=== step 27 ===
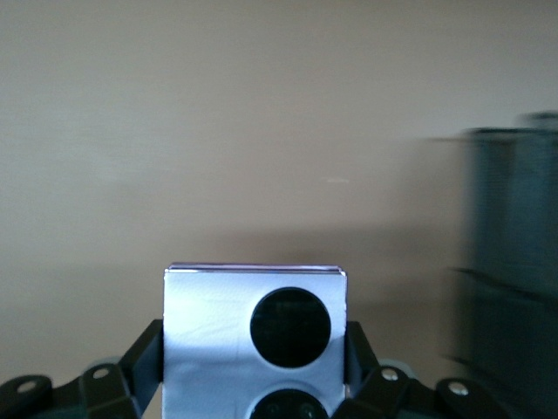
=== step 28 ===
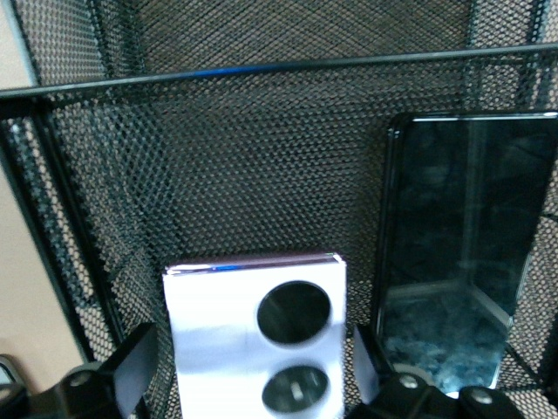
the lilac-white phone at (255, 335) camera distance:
155 mm
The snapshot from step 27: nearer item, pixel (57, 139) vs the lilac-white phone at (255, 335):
the lilac-white phone at (255, 335)
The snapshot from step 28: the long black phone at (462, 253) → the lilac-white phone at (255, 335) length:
101 mm
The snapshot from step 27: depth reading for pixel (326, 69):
298 mm
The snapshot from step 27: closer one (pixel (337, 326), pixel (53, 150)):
pixel (337, 326)
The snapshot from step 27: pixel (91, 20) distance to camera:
270 mm
